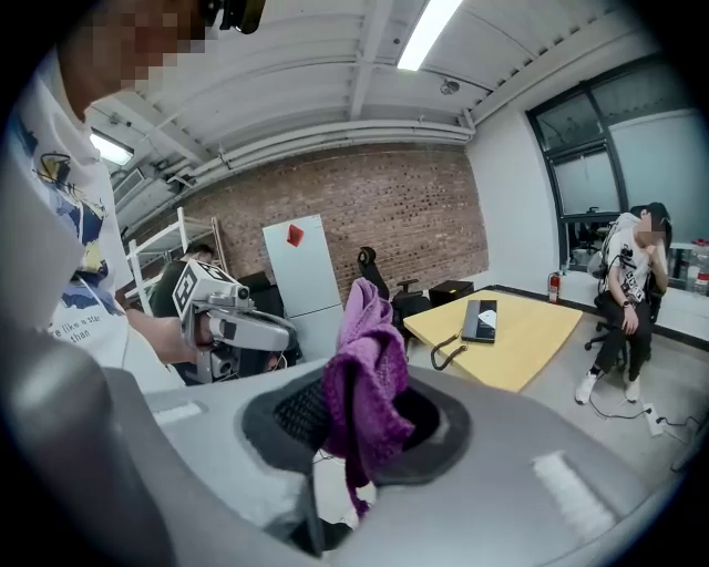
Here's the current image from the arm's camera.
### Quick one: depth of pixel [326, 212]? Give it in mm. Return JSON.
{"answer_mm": 1931}

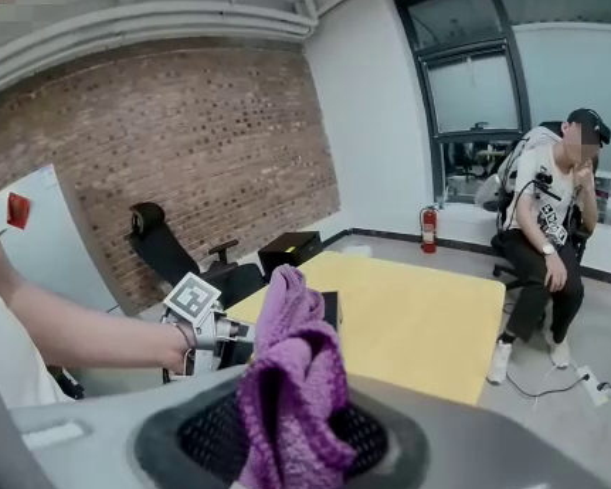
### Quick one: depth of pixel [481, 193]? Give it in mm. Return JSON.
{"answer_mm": 1347}

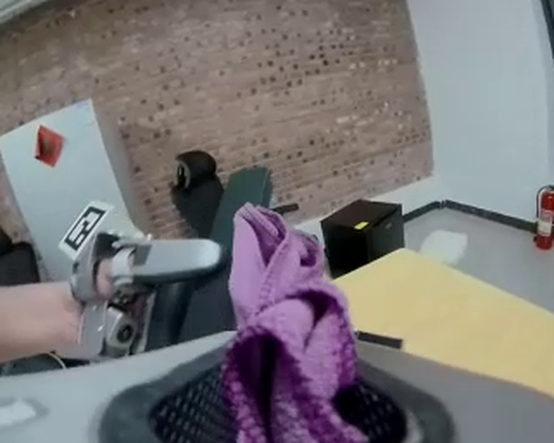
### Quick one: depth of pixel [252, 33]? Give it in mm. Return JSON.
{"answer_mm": 1598}

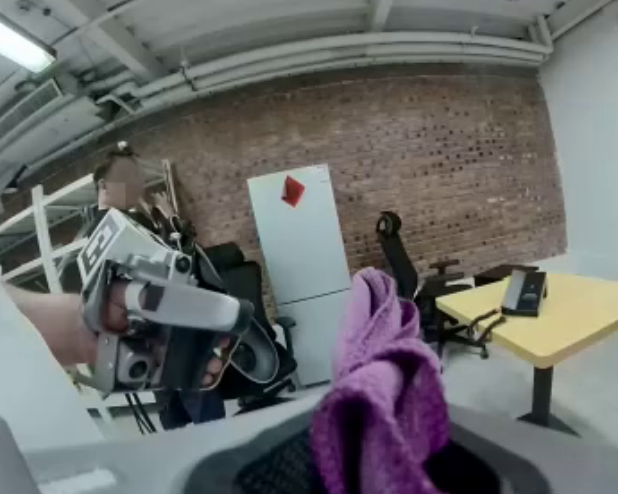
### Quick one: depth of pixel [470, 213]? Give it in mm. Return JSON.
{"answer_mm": 2231}

